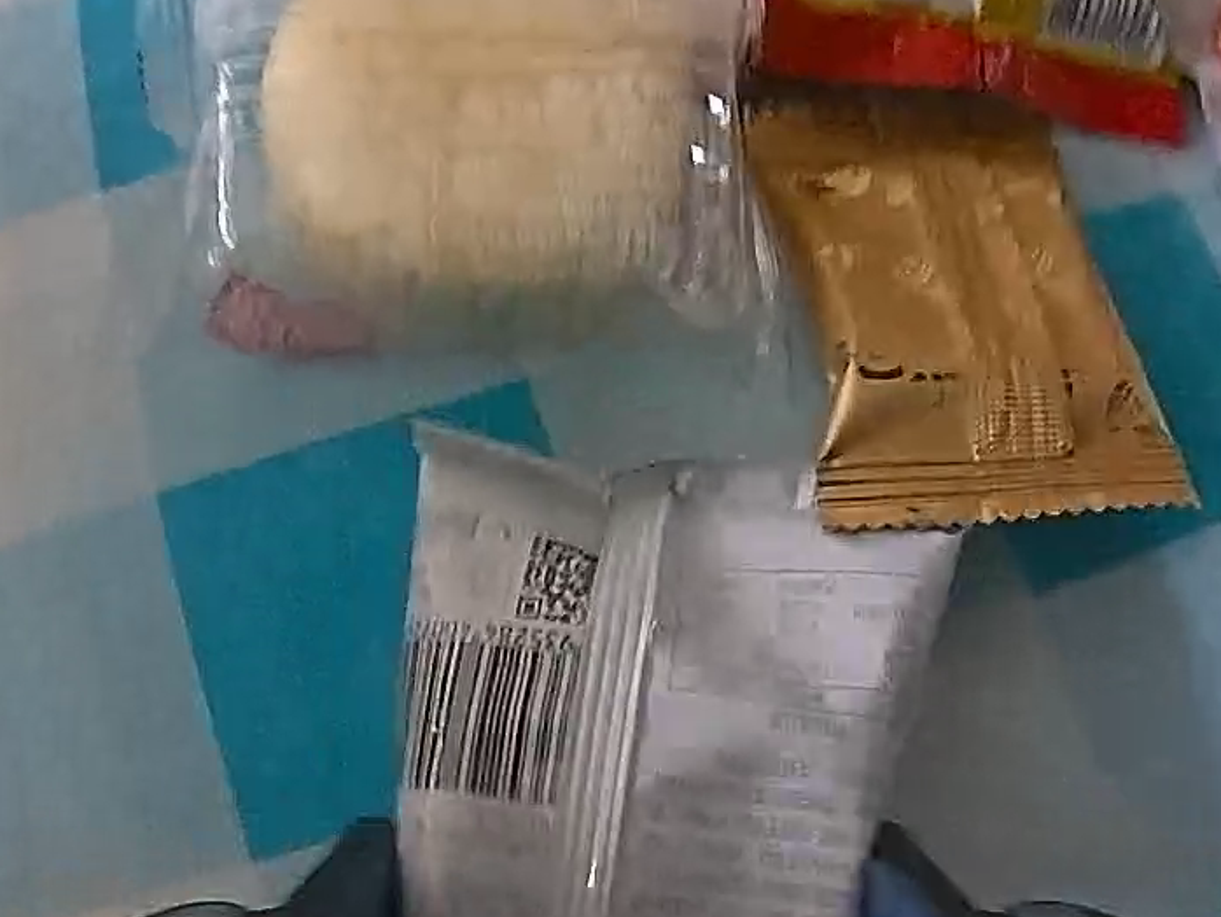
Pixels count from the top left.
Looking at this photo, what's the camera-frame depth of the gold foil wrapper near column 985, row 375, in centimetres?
15.8 cm.
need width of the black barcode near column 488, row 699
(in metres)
Maybe 0.018 m.
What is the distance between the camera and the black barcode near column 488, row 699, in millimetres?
Depth: 141 mm.
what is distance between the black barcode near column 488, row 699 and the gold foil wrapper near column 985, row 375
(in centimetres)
roughly 7.3 cm
